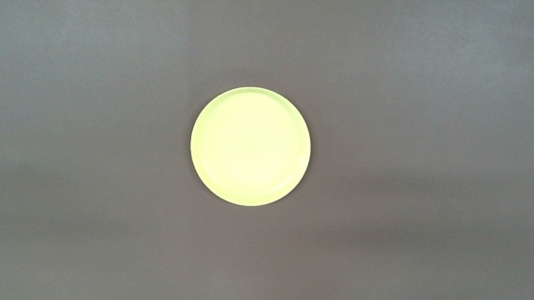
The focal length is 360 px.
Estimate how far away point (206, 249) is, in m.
0.623
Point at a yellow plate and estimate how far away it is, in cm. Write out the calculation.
Location: (250, 136)
Endpoints: (190, 146), (309, 146)
Apparent size = 309 - 190 = 119 px
True size ~ 18.4 cm
Distance from the camera = focal length * true size / apparent size = 360 * 18.4 / 119 = 55.7 cm
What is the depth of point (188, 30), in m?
0.517
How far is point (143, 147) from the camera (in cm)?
56.7
